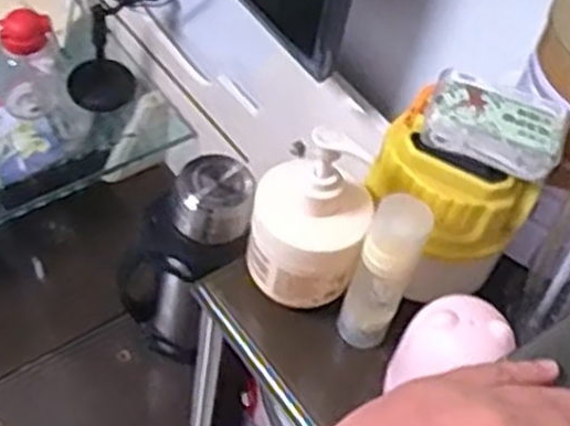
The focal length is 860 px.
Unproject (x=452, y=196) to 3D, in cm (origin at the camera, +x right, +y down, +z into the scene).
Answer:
(10.6, -1.0, 55.7)

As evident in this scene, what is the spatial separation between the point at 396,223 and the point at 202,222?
54.7 centimetres

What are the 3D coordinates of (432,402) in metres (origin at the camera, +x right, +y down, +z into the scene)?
(0.061, 0.079, 0.369)

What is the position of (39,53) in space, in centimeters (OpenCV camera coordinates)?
(-36.7, -23.9, 126.0)

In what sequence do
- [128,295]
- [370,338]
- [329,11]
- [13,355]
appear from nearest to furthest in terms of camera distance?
[370,338], [329,11], [128,295], [13,355]

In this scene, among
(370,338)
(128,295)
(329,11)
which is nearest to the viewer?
(370,338)

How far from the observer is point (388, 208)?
1.720ft

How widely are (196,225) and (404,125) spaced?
0.520m

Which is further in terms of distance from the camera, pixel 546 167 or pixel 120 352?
pixel 120 352

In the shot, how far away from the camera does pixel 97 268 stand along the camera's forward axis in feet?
4.737

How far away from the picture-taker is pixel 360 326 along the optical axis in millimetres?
589

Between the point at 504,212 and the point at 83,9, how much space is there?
3.411 feet

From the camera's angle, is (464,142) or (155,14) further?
(155,14)

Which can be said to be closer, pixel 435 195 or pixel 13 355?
pixel 435 195

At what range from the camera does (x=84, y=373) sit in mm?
1269

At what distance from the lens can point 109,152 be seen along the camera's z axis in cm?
135.2

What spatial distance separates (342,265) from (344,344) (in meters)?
0.088

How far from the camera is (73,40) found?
1481 mm

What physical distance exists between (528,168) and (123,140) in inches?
35.53

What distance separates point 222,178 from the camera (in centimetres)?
103.6

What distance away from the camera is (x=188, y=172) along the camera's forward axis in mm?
1058

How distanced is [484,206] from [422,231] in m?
0.055

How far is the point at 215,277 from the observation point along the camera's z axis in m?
0.634
